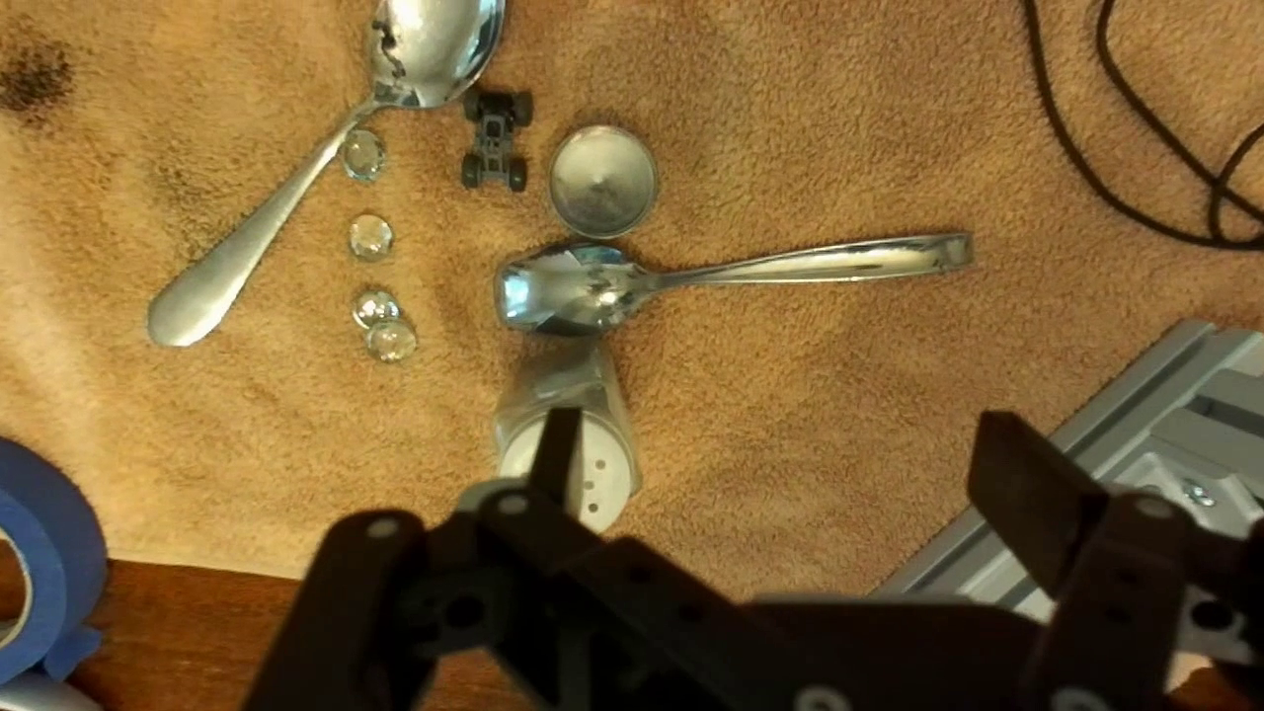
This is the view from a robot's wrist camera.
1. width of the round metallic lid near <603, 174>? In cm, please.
4.4
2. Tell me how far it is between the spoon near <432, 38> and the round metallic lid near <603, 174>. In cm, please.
8.0
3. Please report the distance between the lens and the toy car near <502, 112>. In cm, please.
27.7
